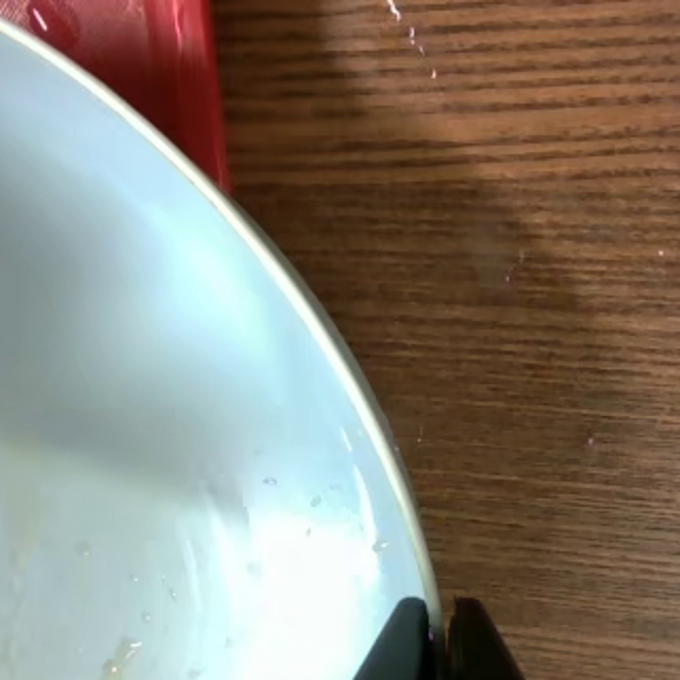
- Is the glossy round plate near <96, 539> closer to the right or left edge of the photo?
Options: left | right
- left
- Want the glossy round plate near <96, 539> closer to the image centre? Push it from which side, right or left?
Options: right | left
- left
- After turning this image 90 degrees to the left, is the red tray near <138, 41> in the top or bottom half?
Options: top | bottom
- bottom
